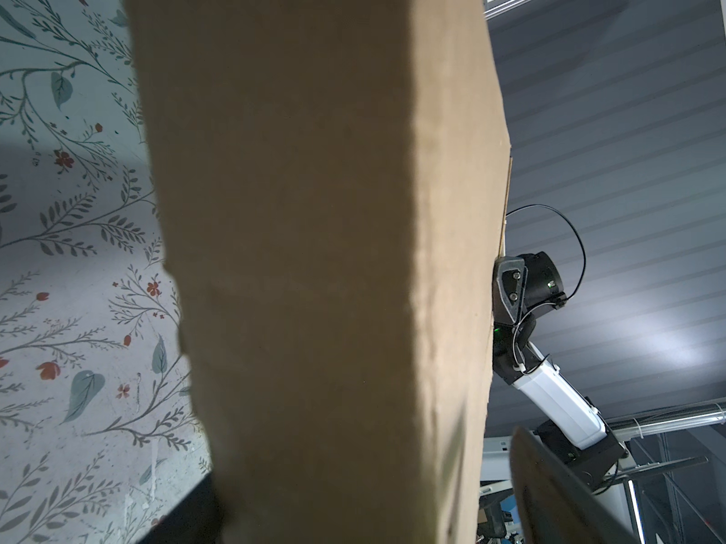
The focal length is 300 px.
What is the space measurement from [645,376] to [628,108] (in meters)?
0.61

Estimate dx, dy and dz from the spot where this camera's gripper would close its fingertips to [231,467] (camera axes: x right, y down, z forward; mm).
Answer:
(-33, -14, -30)

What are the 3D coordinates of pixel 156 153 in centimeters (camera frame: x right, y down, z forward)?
(-3.4, -1.8, 5.4)

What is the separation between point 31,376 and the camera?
210 mm

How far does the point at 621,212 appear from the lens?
66.9 centimetres

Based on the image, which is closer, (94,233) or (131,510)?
(131,510)

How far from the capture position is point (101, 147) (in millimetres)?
292

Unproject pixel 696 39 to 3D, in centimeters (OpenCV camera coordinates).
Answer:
(68.9, -45.1, 57.8)

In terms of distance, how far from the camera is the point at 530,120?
677 millimetres

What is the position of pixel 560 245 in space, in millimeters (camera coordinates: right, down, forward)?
(486, -62, 716)

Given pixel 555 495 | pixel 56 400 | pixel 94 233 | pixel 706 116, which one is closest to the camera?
pixel 555 495

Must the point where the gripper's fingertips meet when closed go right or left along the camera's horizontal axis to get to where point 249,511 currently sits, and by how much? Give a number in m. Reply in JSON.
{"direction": "left", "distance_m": 0.030}

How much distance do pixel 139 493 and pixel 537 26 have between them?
0.94 m

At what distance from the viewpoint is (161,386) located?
28.5 centimetres

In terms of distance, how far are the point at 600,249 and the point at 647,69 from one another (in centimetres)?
36.7

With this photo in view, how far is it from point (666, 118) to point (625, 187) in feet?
0.49

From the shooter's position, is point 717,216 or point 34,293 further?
point 717,216

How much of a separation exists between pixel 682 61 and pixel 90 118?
3.285 feet

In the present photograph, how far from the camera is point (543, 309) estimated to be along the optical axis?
39.5 cm

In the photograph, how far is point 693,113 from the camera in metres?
0.60

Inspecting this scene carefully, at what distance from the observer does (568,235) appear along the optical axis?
707 mm

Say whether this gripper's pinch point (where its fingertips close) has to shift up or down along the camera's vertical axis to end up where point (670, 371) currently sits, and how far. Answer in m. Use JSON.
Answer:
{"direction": "down", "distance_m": 0.184}

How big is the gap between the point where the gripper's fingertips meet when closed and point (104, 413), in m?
0.25

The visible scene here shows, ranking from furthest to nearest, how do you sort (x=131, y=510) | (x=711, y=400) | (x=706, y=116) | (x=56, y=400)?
1. (x=711, y=400)
2. (x=706, y=116)
3. (x=131, y=510)
4. (x=56, y=400)

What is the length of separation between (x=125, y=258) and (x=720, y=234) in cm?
108.0

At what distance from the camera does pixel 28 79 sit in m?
0.25

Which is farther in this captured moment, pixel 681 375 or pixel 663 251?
pixel 681 375
